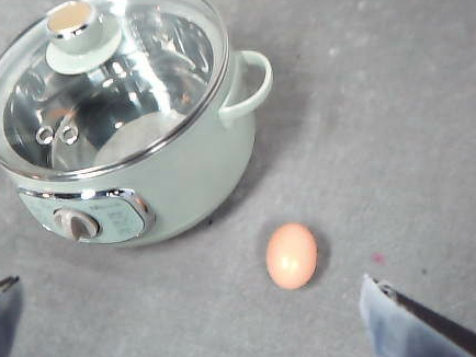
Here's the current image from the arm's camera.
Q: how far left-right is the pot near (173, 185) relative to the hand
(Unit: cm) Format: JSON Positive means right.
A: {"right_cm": -2.4}
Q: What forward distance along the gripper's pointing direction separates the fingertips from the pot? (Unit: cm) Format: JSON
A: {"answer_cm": 27.1}
